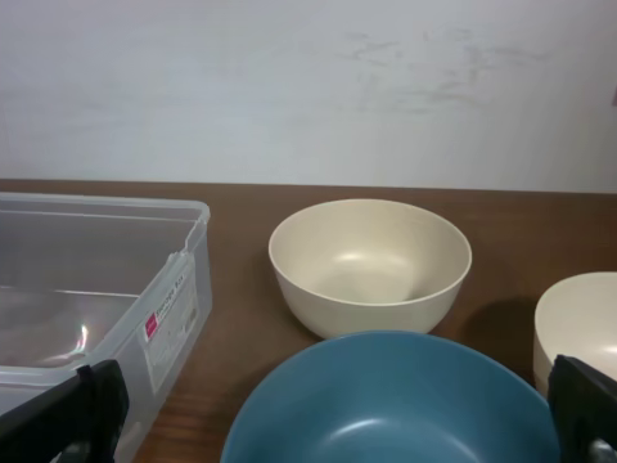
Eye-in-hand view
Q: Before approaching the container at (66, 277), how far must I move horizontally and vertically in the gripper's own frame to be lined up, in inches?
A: 9.9 in left, then 5.3 in down
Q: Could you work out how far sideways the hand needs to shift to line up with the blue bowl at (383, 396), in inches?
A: 1.4 in right
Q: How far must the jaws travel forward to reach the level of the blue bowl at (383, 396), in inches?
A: 4.9 in
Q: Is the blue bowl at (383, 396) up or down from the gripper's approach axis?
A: down
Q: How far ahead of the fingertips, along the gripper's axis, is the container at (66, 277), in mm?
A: 269 mm
